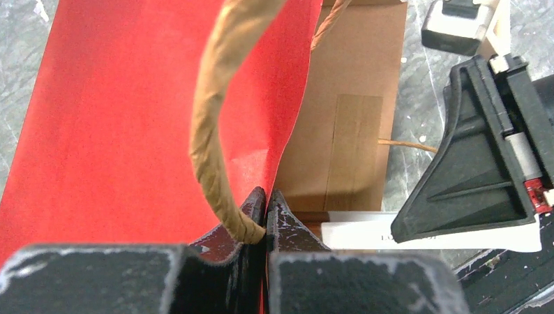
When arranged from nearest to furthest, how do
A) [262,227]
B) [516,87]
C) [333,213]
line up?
[262,227] → [516,87] → [333,213]

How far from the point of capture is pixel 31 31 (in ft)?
1.184

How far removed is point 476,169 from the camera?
18.3 cm

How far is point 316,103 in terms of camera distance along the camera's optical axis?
0.820 feet

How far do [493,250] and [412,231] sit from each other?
0.613ft

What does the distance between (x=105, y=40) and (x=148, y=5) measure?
0.046 m

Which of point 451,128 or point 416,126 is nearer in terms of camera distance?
point 451,128

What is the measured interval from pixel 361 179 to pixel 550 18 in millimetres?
329

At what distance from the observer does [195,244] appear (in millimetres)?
80

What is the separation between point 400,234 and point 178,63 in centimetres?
21.3

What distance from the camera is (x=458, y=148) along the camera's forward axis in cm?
18.6

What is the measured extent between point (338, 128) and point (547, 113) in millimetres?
132

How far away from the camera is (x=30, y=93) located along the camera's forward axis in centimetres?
35.0

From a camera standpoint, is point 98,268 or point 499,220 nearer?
point 98,268

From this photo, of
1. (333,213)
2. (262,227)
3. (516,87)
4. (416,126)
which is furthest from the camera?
(416,126)

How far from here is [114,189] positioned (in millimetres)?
247

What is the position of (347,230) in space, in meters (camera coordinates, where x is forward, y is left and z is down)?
(0.223, -0.052, 0.055)

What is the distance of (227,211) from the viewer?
7.3 centimetres

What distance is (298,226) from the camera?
0.094 m

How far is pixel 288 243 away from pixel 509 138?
0.165 metres

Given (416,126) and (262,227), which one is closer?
(262,227)

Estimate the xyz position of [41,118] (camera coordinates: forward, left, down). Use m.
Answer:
(0.247, 0.194, -0.032)

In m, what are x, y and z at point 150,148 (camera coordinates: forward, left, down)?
(0.247, 0.103, -0.007)
